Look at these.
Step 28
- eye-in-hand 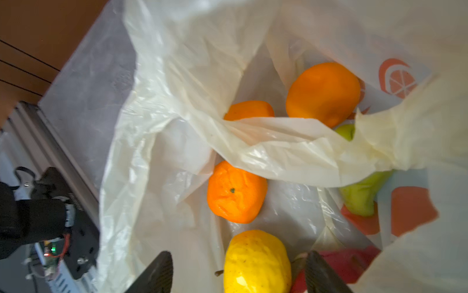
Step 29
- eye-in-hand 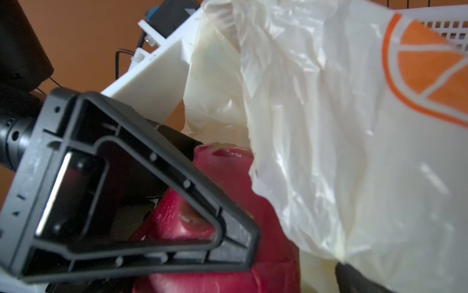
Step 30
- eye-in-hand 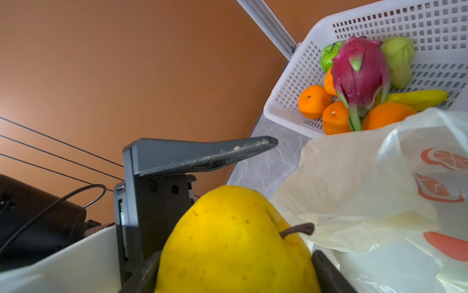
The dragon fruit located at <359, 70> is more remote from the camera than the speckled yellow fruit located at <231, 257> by twenty-four centimetres.
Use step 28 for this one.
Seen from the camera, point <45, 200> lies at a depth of thirty-three centimetres.
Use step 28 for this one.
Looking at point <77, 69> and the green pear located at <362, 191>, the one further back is point <77, 69>.
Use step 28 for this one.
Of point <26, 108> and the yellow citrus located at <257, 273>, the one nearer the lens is the yellow citrus located at <257, 273>.
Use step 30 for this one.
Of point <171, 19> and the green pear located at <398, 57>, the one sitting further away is point <171, 19>.
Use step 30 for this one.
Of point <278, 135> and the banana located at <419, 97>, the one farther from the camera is point <278, 135>.
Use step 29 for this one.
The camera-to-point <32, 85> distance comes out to thirteen centimetres.
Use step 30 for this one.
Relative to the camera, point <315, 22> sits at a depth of sixty-one centimetres.
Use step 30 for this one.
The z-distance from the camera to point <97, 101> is fifty-three centimetres.
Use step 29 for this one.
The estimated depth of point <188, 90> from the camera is twelve centimetres.
